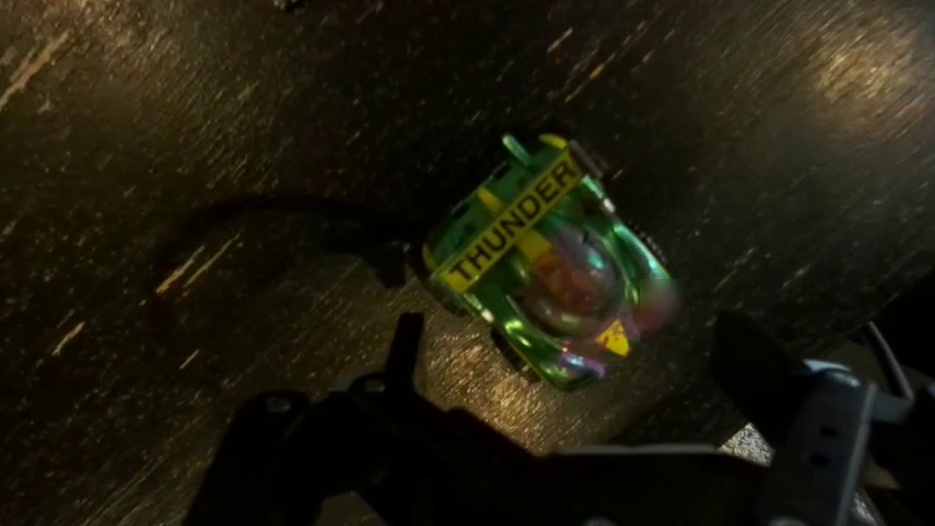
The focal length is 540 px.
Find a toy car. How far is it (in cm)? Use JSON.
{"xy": [540, 256], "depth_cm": 14.1}
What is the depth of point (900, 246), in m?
0.21
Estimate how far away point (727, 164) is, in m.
0.19
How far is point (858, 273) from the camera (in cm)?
20.7
